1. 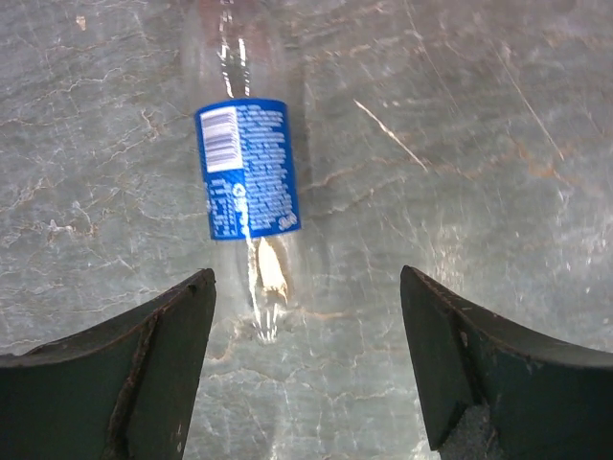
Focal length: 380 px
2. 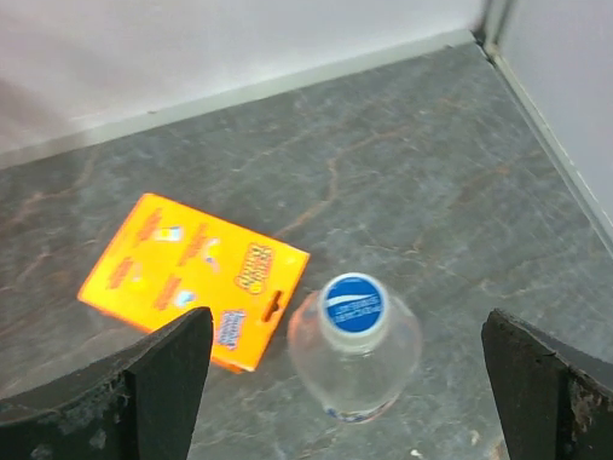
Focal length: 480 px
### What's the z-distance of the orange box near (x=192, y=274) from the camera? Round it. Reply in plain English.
The depth is 37 centimetres.

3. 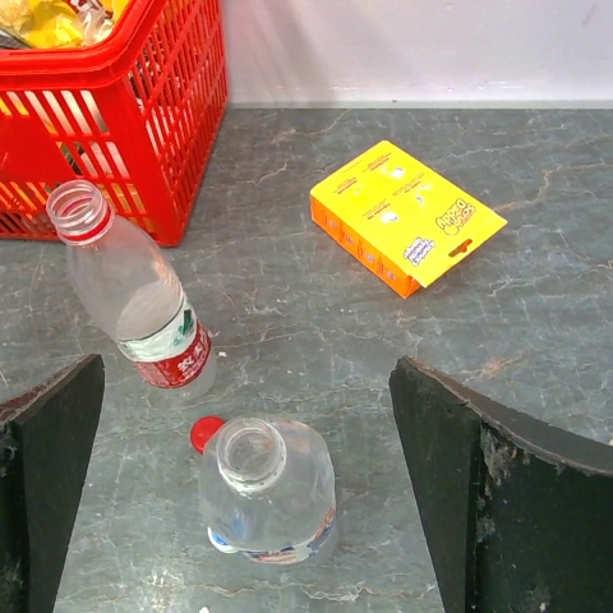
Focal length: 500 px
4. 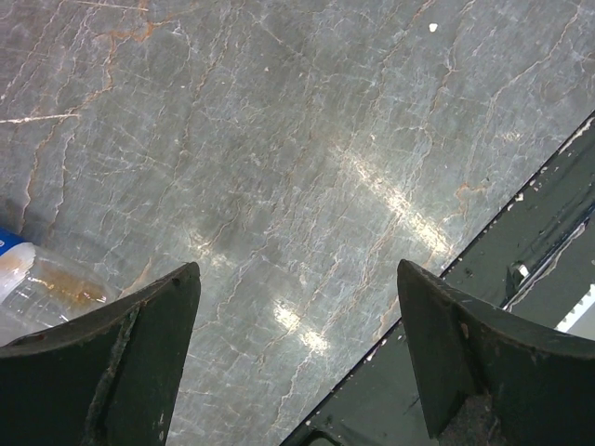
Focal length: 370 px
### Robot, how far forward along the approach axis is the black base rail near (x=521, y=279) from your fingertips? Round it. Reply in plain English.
Roughly 9 centimetres ahead of the tips.

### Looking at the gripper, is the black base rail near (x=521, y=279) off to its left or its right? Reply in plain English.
Going by the photo, right.

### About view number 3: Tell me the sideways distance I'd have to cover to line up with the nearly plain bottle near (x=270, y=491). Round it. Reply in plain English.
1 centimetre to the right.

